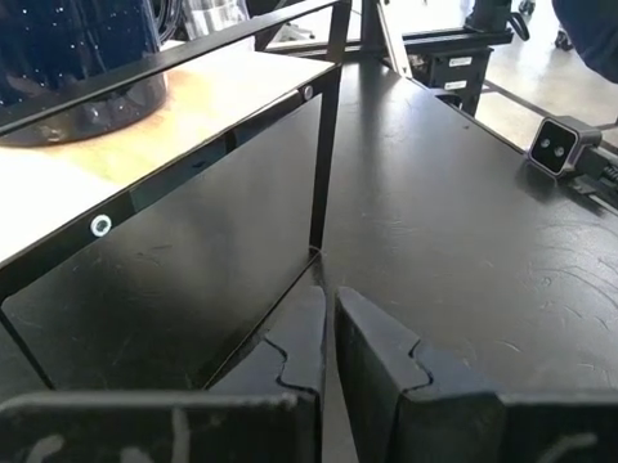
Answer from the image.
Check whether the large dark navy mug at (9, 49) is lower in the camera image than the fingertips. no
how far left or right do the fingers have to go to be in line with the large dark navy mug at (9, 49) left: 11.6 cm
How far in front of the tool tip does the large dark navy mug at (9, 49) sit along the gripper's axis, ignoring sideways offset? about 7.1 cm
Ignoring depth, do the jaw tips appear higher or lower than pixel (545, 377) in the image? higher
